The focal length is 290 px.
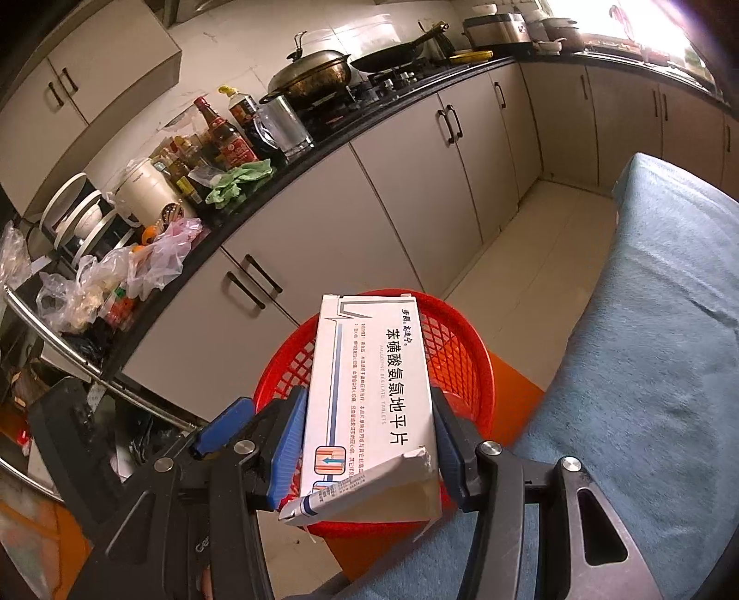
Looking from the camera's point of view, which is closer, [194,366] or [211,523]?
[211,523]

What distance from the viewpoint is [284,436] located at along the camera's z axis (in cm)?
8.2

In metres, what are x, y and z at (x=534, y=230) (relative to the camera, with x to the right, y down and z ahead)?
(0.806, -0.418, 1.124)

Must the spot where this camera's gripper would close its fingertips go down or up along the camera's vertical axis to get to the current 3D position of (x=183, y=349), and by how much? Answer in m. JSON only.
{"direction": "down", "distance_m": 0.038}

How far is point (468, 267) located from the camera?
1140 mm

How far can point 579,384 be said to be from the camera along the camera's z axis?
5.29 inches

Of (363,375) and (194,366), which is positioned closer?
(363,375)

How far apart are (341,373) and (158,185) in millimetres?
819

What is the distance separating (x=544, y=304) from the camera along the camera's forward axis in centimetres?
91.3

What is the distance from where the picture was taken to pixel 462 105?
2.420 ft

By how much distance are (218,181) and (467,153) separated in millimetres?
832

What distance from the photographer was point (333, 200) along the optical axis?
0.651m

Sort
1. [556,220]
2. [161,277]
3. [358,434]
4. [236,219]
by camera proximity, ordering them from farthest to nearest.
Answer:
[556,220] → [236,219] → [161,277] → [358,434]

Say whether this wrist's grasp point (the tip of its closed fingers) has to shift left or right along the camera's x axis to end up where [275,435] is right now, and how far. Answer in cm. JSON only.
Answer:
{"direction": "left", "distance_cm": 2.9}

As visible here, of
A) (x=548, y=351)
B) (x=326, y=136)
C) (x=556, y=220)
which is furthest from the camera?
(x=556, y=220)

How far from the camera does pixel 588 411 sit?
123mm

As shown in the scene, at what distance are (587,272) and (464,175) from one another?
2.096ft

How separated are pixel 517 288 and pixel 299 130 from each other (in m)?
0.945

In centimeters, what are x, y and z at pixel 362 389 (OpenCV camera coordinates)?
(-0.1, 2.9, 11.4)

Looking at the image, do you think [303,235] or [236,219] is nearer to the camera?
[236,219]

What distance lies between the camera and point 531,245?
1.083 metres

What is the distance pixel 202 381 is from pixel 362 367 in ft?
2.224

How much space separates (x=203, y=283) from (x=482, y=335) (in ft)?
2.957

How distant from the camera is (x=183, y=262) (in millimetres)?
494

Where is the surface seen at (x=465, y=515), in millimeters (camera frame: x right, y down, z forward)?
(57, 111, 123)

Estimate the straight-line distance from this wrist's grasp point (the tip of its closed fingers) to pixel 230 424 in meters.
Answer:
0.122

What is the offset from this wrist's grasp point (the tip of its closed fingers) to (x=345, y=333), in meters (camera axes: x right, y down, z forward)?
(-0.010, -0.029, 0.006)
